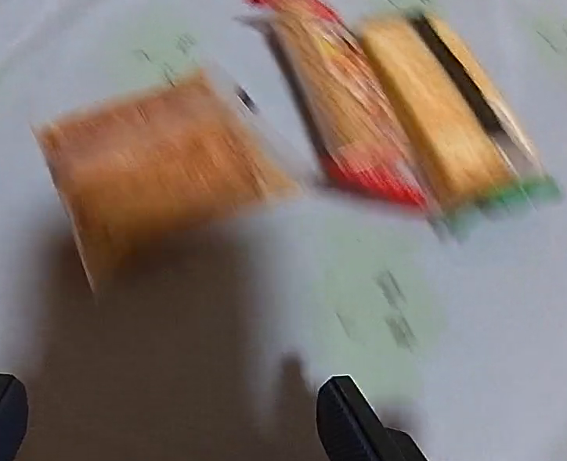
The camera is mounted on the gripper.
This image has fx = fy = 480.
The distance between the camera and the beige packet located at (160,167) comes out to 156 mm.
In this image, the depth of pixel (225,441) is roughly 137 mm.
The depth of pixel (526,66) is 210 mm.
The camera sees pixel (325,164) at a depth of 183 mm.
